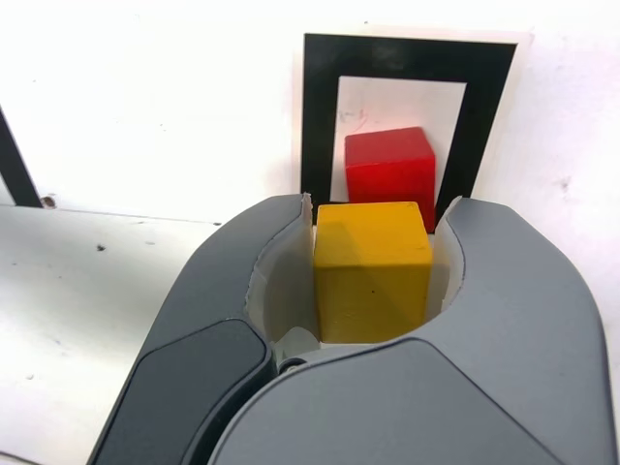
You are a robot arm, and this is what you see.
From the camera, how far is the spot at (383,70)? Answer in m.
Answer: Looks like 0.181 meters.
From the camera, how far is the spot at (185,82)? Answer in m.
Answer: Looks like 0.193 meters.
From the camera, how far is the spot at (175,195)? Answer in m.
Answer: Looks like 0.231 meters.
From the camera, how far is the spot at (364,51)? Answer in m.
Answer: Looks like 0.178 meters.
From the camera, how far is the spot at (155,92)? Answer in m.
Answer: Looks like 0.197 meters.
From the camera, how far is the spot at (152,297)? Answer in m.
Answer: Looks like 0.283 meters.
